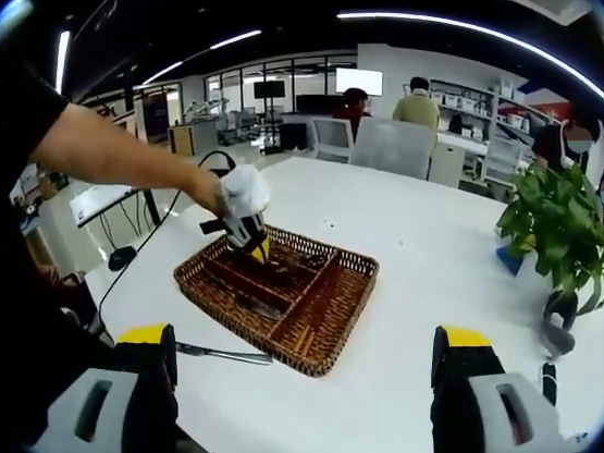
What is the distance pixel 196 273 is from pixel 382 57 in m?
5.692

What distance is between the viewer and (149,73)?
14.312ft

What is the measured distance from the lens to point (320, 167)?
112.0cm

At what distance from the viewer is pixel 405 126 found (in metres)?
1.050

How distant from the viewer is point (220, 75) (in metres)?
5.323

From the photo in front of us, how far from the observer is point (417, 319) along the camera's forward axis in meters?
0.366

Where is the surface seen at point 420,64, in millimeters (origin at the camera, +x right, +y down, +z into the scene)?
(2584, -3523, 3595)

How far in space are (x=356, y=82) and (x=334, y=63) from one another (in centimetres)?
318.4

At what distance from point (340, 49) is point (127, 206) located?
18.908 feet

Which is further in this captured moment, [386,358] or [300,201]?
[300,201]

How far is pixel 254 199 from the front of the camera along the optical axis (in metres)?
0.320

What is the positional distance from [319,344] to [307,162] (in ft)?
3.261

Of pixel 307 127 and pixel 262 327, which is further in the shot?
pixel 307 127

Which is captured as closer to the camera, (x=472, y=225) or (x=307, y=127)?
(x=472, y=225)

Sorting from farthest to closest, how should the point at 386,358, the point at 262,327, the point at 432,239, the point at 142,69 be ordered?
the point at 142,69 > the point at 432,239 > the point at 262,327 > the point at 386,358

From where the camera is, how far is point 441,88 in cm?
356.8

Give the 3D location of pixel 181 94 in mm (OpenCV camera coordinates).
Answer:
(-3518, -3860, 5226)

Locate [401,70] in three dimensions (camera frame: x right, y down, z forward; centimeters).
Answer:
(221.2, -349.0, 392.2)

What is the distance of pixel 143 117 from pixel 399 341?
7.162 m

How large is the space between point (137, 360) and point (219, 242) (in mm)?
474

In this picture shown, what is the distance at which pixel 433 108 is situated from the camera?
171.3cm

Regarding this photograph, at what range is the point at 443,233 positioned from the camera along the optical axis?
1.964 feet

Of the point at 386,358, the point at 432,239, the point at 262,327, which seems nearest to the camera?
the point at 386,358
